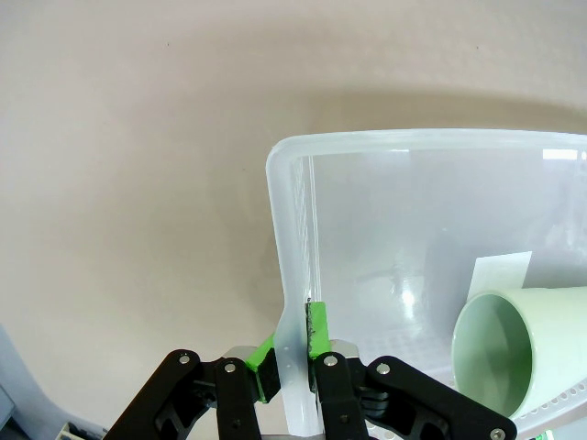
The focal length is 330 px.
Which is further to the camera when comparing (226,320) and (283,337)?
(226,320)

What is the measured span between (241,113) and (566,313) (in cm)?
23.7

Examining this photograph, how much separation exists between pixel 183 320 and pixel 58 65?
8.70 inches

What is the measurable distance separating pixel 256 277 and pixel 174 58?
15.2cm

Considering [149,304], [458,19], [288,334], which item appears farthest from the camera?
[149,304]

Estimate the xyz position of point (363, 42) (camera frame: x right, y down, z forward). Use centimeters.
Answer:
(3.9, -10.0, 16.0)

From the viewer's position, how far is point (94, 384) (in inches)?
12.31

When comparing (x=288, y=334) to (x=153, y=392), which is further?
(x=288, y=334)

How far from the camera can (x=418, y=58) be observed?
0.160 meters

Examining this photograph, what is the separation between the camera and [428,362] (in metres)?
0.244

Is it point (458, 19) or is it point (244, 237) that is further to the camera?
point (244, 237)

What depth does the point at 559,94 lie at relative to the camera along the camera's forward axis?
6.03 inches

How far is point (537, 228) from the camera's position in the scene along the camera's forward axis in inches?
7.50

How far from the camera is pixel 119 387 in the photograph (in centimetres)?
30.4

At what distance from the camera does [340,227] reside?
0.672 ft

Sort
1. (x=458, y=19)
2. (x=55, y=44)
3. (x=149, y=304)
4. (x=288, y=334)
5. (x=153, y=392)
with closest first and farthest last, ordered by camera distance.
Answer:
(x=153, y=392) < (x=288, y=334) < (x=458, y=19) < (x=55, y=44) < (x=149, y=304)

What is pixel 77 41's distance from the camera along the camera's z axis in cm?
16.8

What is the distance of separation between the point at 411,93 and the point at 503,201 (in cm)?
9.3

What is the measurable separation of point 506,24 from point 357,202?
0.490ft

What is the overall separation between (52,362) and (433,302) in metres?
0.428

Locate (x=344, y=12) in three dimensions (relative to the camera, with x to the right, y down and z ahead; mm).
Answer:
(28, -116, 155)

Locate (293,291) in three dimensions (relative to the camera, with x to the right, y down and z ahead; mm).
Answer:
(0, 25, 123)

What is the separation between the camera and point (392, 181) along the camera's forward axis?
0.190m
